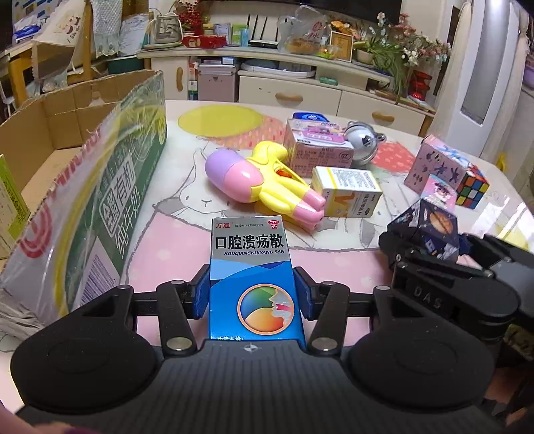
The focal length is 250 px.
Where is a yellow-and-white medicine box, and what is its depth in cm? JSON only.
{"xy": [347, 192], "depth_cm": 21.0}
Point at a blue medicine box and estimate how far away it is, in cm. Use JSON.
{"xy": [254, 277], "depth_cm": 12.9}
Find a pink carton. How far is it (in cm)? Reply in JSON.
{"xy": [317, 154], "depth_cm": 25.7}
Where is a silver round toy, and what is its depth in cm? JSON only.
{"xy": [364, 144], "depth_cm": 26.1}
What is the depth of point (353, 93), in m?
1.020
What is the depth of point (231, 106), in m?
0.412
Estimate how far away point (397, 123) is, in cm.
106.9
